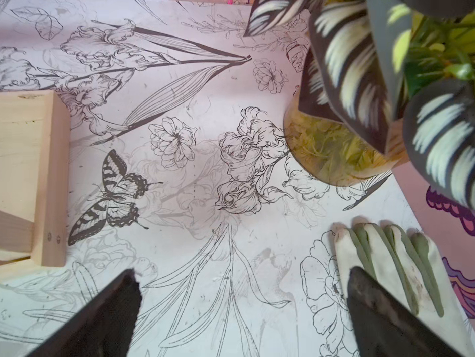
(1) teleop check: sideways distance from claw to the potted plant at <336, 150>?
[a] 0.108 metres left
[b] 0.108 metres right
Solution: [b]
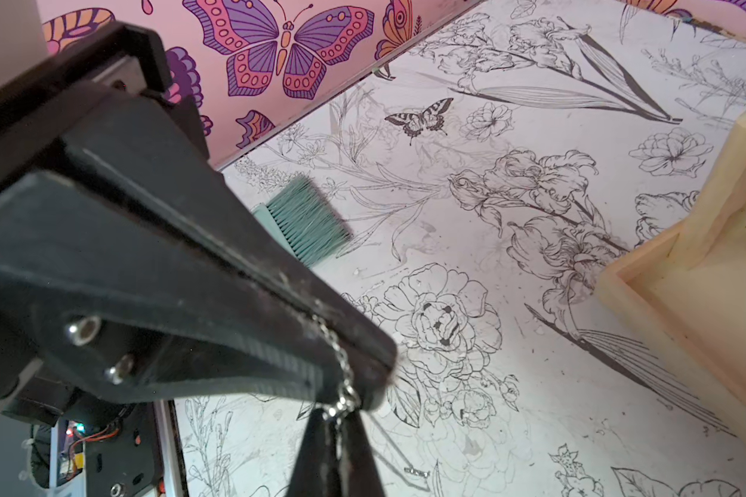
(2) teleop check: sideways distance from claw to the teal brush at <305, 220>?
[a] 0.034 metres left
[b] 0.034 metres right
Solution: [a]
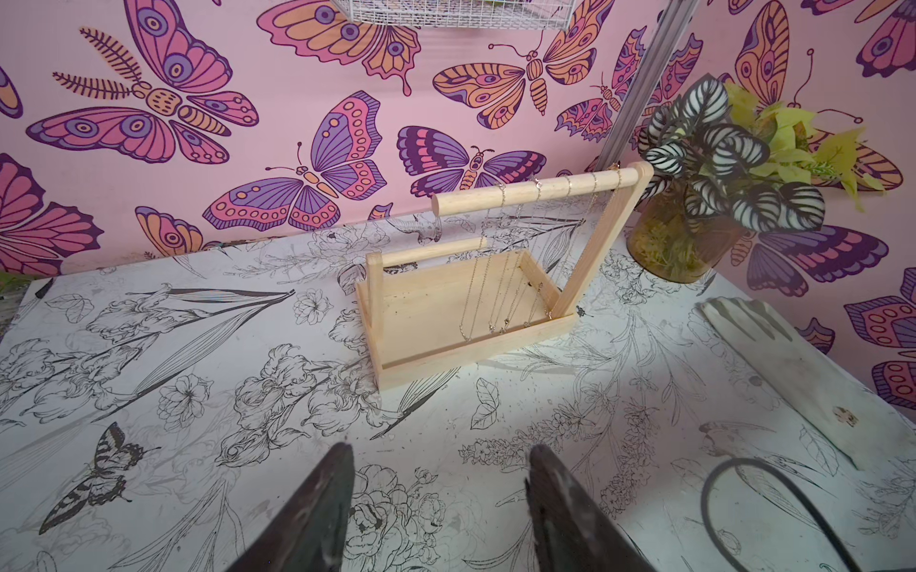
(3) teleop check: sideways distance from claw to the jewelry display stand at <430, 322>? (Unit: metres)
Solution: 0.019 metres left
